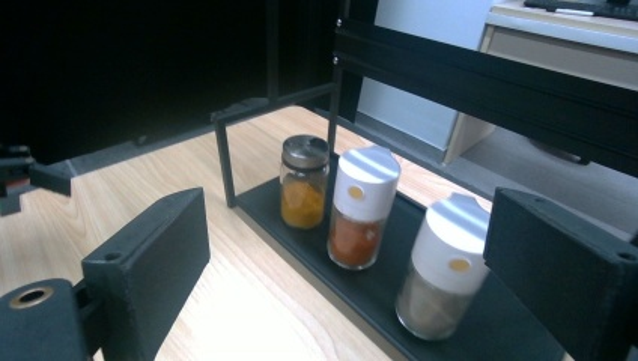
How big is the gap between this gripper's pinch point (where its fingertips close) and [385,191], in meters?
0.212

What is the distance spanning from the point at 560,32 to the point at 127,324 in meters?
1.588

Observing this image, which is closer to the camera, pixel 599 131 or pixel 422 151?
pixel 599 131

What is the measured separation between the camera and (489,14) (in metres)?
1.369

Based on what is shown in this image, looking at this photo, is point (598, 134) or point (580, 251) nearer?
point (580, 251)

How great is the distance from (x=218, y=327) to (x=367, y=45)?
1.249 feet

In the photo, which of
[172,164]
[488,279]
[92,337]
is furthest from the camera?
[172,164]

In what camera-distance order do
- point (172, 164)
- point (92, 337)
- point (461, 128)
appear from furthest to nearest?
1. point (461, 128)
2. point (172, 164)
3. point (92, 337)

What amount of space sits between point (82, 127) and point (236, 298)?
4.496ft

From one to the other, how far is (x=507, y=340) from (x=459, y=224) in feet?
0.559

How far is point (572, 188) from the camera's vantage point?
1750 millimetres

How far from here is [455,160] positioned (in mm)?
1936

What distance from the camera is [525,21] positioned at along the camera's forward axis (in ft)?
4.185

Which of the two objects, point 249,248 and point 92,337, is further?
point 249,248

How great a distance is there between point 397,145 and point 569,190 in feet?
3.086

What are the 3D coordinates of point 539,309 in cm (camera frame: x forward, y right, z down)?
(8.0, 5.5, 3.2)

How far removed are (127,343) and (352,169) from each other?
265 mm

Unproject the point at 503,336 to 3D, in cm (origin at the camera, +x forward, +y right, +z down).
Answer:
(33.7, 19.1, 16.1)

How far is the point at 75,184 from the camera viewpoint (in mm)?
515

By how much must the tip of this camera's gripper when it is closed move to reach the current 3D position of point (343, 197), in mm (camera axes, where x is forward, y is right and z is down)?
(213, 16, 10)

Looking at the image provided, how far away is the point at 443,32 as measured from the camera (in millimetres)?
1702

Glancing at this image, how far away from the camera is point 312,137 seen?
0.416m

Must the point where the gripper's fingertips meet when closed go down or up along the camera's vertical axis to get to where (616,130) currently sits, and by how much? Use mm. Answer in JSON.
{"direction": "up", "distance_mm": 50}

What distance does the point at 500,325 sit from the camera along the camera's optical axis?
0.346 meters

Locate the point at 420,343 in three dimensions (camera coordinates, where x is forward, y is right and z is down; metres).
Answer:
(0.323, 0.101, 0.162)

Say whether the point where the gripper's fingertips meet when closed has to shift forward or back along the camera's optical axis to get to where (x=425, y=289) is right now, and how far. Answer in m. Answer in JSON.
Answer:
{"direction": "forward", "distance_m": 0.169}

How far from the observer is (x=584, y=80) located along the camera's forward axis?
0.279 metres
